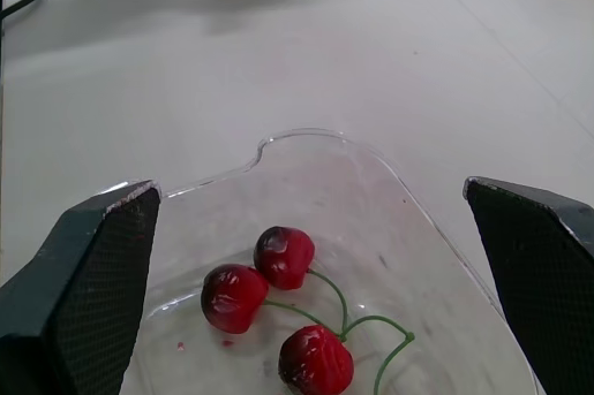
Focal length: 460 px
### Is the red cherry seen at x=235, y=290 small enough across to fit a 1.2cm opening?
No

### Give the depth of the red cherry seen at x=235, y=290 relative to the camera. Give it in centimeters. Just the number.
21.1

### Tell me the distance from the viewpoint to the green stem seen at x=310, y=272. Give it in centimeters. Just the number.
23.8

